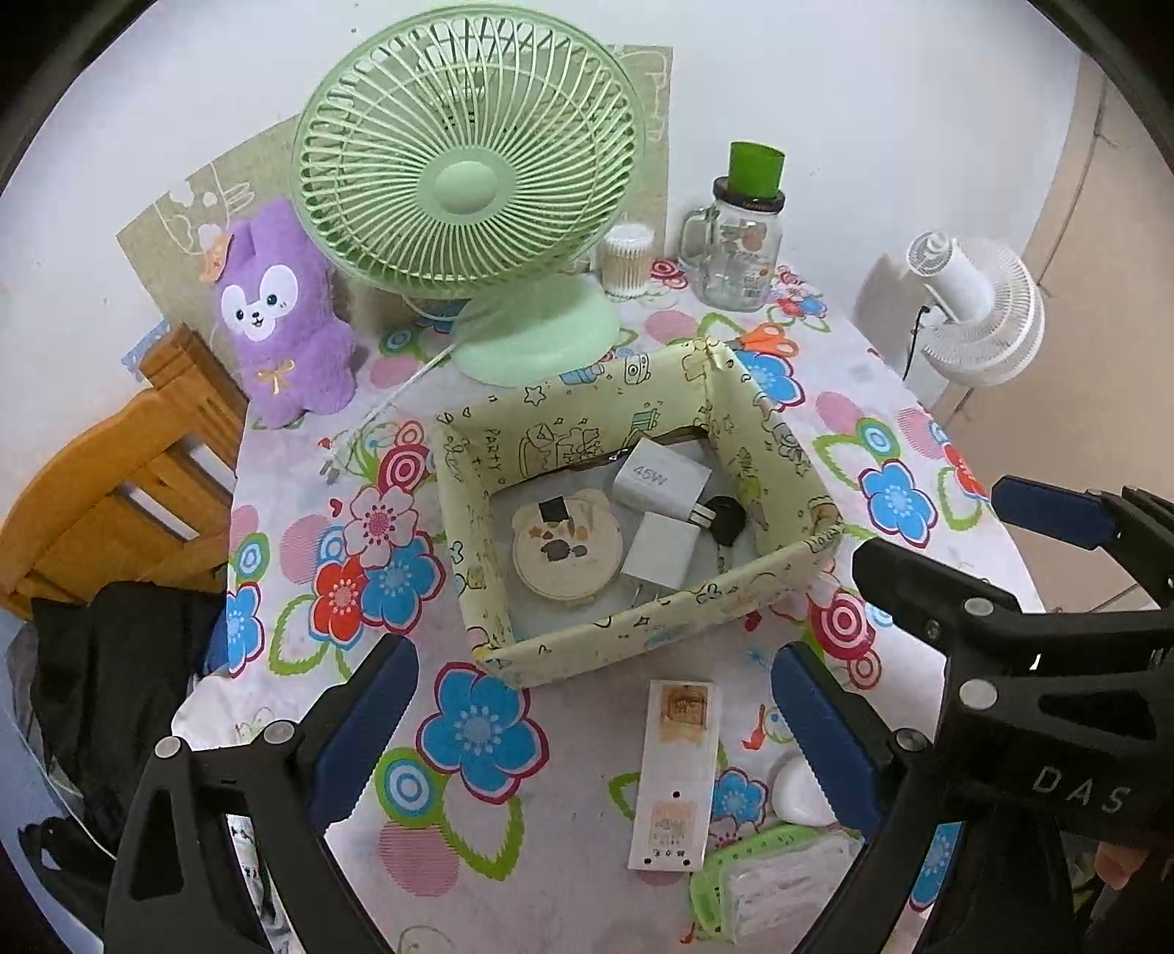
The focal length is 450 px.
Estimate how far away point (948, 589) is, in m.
0.077
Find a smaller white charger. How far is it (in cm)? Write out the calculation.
Location: (661, 551)
Edges: (650, 583), (671, 519)
Span in pixels = sqrt((671 - 650)**2 + (583 - 519)**2) = 67 px
Actual span ~ 4.4 cm
Depth = focal length * actual span / span in pixels = 450 * 4.4 / 67 = 29.6 cm
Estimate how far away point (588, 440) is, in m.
0.311
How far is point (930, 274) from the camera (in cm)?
46.6
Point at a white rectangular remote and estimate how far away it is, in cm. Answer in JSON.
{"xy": [677, 771], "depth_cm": 22.6}
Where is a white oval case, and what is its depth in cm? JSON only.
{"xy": [797, 789], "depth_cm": 21.5}
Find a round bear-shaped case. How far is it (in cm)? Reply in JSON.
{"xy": [567, 551], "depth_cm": 29.7}
